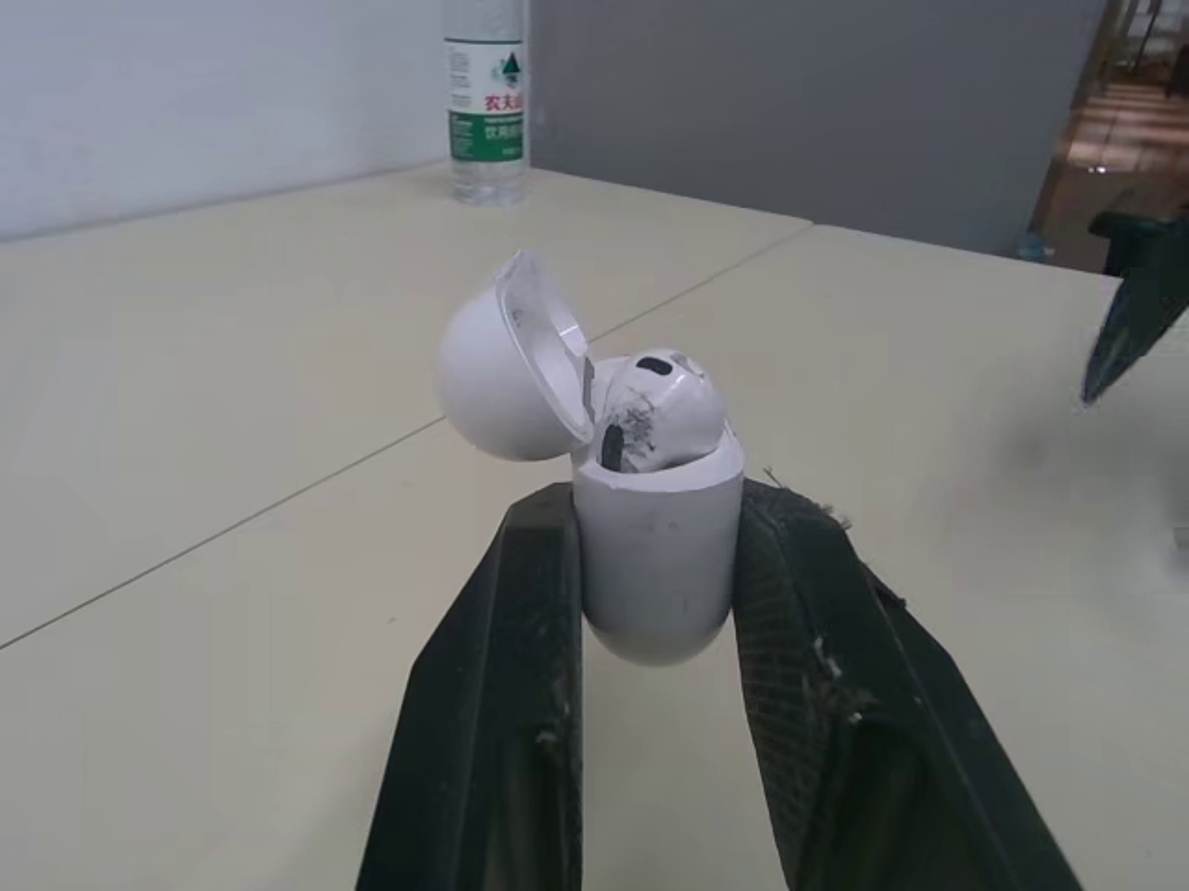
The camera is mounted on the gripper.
Question: Find the depth of the lid near <513, 366>. (in metres) Round it.
Answer: Maybe 0.07 meters.

Question: In the real world, how wide is the lid near <513, 366> in metres? Round it.
Answer: Close to 0.02 meters.

